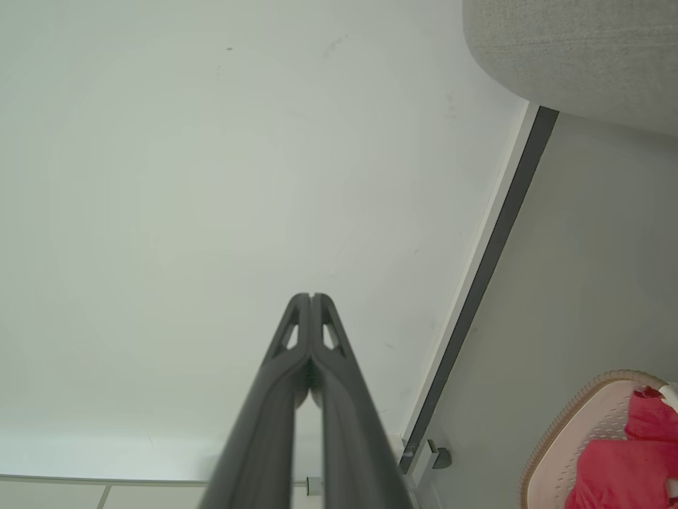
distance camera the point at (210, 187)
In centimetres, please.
about 65.4 cm

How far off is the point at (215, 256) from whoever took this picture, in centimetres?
about 72.0 cm

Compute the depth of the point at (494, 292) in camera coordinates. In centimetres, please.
about 81.4 cm

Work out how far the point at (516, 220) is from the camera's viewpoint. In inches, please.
about 30.0 in

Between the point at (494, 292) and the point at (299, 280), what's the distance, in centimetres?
about 45.3 cm

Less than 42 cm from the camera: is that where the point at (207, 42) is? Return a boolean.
false

